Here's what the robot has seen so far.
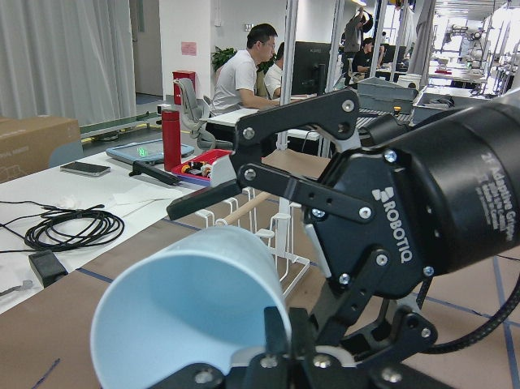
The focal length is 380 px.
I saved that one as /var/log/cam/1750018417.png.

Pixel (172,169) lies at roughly 137.8cm from the camera.
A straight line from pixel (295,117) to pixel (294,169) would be 110.9cm long.
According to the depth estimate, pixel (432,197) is 16.6cm from the camera.
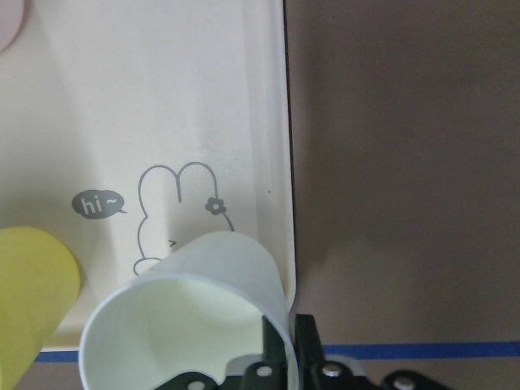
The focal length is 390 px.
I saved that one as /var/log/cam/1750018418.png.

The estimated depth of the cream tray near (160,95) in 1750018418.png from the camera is 19.7cm.
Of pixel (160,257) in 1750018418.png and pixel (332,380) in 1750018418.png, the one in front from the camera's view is pixel (332,380) in 1750018418.png.
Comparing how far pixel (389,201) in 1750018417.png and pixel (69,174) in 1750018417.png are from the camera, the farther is pixel (69,174) in 1750018417.png.
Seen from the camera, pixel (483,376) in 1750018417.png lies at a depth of 52.4cm.
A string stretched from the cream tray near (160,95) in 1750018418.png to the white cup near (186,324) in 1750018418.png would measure 12.2cm.
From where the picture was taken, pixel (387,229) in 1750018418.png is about 21.0cm away.
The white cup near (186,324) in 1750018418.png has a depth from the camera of 21.3cm.
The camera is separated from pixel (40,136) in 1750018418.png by 20.4cm.
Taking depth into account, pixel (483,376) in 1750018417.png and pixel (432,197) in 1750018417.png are 49.7cm apart.
